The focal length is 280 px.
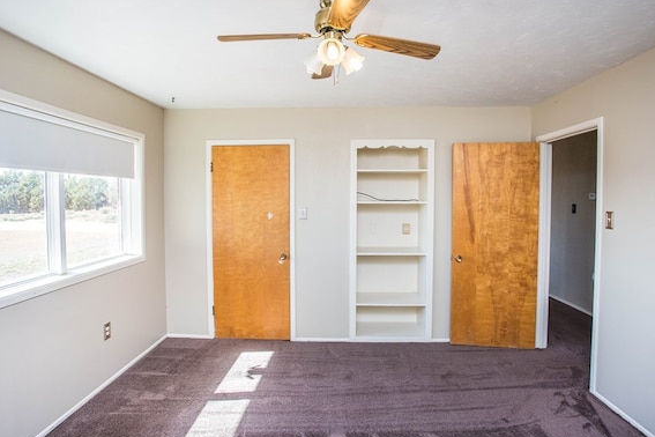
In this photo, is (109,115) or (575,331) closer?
(109,115)

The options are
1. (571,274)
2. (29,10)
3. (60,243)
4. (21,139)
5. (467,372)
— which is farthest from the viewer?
(571,274)

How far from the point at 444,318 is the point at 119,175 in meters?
3.29

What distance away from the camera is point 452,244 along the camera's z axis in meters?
2.79

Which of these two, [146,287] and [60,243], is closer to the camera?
[60,243]

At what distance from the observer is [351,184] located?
9.26 feet

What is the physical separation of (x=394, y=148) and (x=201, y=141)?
2000 mm

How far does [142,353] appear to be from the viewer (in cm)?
267

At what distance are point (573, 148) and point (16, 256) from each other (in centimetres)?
571

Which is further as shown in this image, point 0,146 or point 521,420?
point 521,420

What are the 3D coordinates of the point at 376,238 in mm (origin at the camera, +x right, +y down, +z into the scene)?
(531, 214, 3080)

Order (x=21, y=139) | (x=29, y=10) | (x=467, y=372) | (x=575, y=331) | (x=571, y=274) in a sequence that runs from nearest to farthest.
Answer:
(x=29, y=10), (x=21, y=139), (x=467, y=372), (x=575, y=331), (x=571, y=274)

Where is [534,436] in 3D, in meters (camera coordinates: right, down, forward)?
(1.28, 1.35, 1.79)

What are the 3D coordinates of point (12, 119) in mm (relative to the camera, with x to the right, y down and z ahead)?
(-1788, -564, 1602)

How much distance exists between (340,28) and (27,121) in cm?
193

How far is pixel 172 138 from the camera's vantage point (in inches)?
114

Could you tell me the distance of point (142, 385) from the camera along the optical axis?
7.46 ft

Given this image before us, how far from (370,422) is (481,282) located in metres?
1.63

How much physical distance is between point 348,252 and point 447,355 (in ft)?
4.29

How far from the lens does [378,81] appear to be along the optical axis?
2153mm

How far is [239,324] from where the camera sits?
2.97 meters

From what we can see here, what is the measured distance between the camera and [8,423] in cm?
163

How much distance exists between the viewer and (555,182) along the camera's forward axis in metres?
4.01
